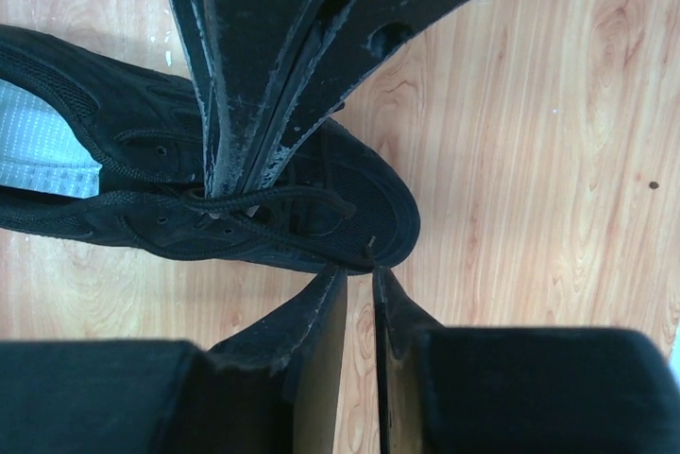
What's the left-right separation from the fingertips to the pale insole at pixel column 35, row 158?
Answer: 6.3 inches to the left
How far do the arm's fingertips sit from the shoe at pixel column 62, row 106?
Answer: 5.1 inches
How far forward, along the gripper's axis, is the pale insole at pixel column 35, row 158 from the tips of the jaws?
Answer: 2.7 inches
